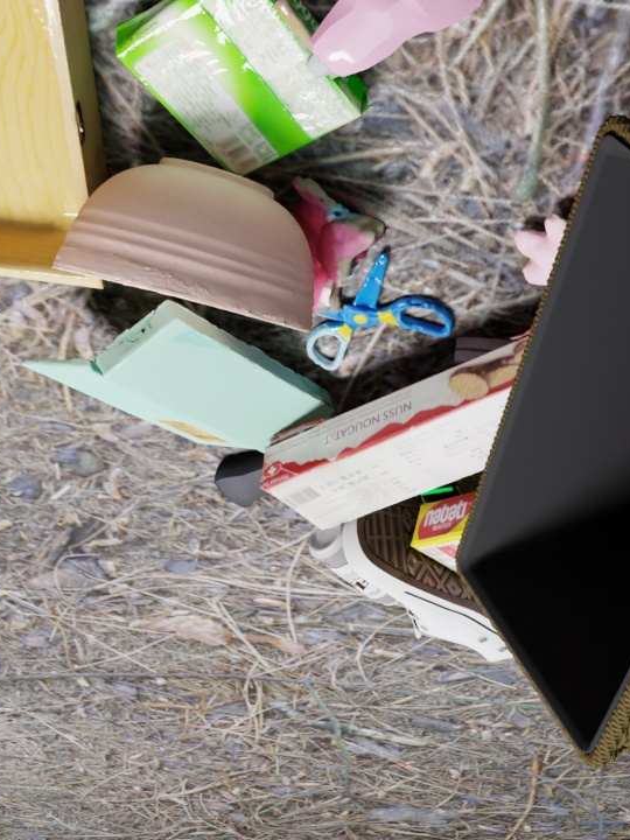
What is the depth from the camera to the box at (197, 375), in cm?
75.3
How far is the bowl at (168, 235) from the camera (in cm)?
61.7
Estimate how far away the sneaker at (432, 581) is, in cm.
95.8
